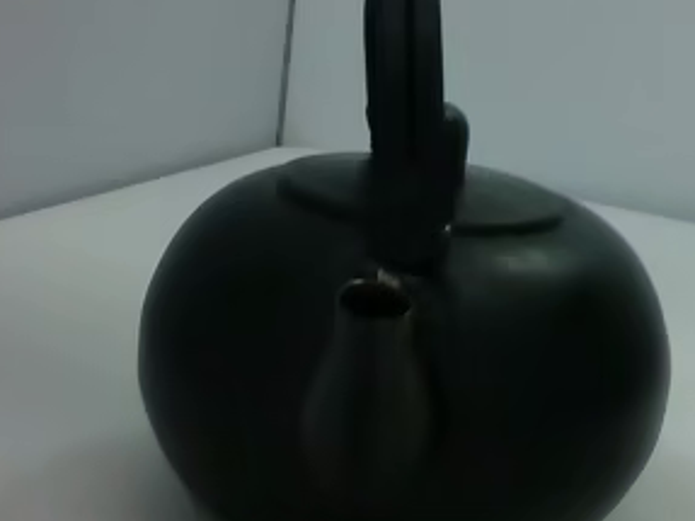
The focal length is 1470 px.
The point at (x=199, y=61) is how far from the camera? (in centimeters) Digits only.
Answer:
76.2
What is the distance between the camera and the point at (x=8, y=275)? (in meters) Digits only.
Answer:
0.562
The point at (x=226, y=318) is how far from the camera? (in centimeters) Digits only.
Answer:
33.6
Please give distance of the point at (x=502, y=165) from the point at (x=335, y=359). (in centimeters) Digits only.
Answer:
55.2
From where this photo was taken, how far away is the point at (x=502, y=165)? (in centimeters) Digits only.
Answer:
81.9
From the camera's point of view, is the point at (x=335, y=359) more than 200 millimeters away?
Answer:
yep
